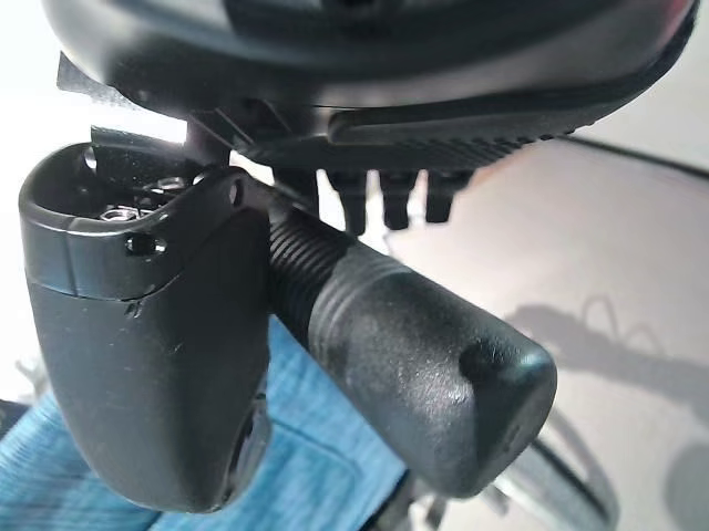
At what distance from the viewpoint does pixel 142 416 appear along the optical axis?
0.215 feet

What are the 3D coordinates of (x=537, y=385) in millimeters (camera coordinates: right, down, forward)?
(34, 20, 61)

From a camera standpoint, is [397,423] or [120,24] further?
[397,423]

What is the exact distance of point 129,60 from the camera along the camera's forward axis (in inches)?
1.89

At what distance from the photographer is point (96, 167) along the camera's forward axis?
0.205 ft

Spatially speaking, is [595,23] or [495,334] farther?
[495,334]

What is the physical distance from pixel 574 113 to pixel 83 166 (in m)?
0.088

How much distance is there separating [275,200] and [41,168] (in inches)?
2.06

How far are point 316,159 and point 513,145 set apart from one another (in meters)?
0.043

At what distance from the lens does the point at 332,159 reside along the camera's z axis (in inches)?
3.01

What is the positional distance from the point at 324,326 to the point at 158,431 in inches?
1.54

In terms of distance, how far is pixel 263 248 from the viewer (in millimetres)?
81

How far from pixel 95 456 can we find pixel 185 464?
1.8cm

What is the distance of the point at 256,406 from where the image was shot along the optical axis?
8.7cm

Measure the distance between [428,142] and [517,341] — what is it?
1.75 inches

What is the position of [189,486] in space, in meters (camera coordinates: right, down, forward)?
(-0.035, 0.045, 0.072)

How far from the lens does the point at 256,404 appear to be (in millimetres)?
87

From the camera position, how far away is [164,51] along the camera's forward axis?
4.6 centimetres

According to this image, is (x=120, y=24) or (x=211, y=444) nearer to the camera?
(x=120, y=24)

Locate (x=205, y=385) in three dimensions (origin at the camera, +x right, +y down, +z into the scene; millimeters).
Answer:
(-31, 23, 70)

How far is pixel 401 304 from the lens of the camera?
2.92 inches
